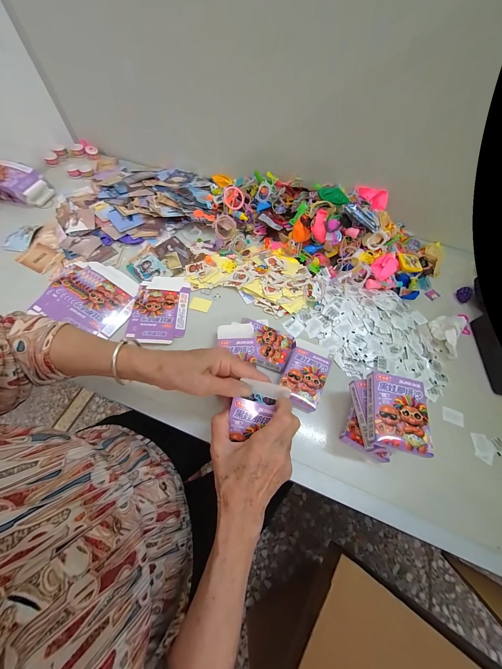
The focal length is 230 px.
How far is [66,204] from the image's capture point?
578 millimetres

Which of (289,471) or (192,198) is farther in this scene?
(192,198)

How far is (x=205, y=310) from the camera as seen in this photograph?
453mm

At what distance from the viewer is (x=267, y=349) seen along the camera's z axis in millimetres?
394

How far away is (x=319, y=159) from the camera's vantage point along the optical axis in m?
0.540

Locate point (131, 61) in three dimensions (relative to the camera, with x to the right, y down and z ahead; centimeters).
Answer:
(-21.7, -49.8, 41.9)

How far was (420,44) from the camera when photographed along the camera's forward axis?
1.164ft

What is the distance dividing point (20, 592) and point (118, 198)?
689 millimetres

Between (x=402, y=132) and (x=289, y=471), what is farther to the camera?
(x=402, y=132)

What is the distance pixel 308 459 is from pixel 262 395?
13.3 centimetres

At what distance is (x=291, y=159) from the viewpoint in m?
0.553

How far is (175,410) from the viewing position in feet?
1.186

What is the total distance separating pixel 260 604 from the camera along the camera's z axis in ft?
2.196

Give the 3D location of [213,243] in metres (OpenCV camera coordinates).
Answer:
(-0.090, -0.216, 0.546)

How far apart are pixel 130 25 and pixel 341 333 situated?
0.595m

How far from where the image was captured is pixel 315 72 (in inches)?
14.35

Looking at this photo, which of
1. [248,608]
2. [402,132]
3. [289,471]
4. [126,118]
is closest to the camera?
[289,471]

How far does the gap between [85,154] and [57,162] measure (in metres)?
0.081

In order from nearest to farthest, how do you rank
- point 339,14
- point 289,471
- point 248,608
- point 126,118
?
point 289,471, point 339,14, point 126,118, point 248,608

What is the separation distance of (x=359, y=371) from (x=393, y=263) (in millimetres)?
228

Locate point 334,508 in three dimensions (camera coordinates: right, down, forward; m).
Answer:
(0.300, 0.625, 0.824)

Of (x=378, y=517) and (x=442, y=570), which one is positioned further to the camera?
(x=442, y=570)

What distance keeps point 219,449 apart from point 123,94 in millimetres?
724
